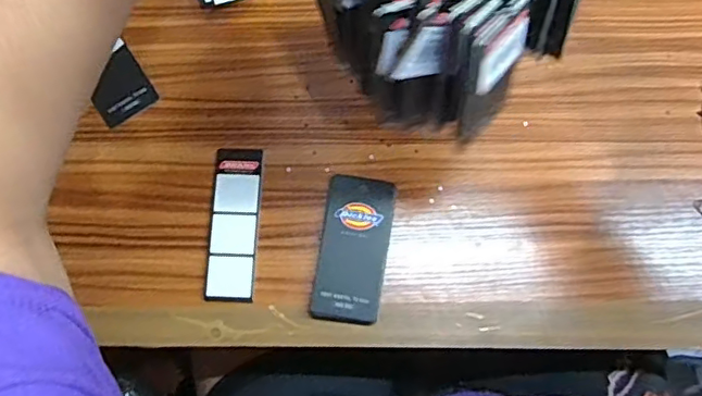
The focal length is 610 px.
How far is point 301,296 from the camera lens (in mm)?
472

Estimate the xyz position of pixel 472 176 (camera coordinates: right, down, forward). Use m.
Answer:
(0.098, -0.017, 0.493)

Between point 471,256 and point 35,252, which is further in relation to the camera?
point 471,256

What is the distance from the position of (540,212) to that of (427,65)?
0.23 metres

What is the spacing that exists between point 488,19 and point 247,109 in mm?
278

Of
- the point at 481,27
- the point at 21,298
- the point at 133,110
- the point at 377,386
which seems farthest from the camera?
the point at 377,386

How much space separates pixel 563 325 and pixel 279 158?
257mm

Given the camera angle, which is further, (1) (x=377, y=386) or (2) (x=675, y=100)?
(1) (x=377, y=386)

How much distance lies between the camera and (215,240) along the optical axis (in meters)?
0.48

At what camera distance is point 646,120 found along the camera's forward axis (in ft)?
1.66

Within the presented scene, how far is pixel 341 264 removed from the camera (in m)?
0.47

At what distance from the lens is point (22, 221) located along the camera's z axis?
200mm

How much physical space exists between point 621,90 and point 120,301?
439 mm

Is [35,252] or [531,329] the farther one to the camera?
[531,329]

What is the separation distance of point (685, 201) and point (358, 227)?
10.35 inches

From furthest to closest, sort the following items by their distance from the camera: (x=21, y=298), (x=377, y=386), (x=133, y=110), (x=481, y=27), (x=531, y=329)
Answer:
(x=377, y=386)
(x=133, y=110)
(x=531, y=329)
(x=481, y=27)
(x=21, y=298)

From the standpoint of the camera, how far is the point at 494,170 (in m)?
0.49

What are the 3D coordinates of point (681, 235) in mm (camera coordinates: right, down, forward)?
(262, 30, 485)

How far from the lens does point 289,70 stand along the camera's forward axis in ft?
1.72

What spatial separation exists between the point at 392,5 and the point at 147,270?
304 millimetres

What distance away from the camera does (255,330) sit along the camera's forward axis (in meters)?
0.47

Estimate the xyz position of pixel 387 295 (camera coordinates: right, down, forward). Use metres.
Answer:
(0.028, 0.076, 0.476)

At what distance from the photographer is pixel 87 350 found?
19.8 cm
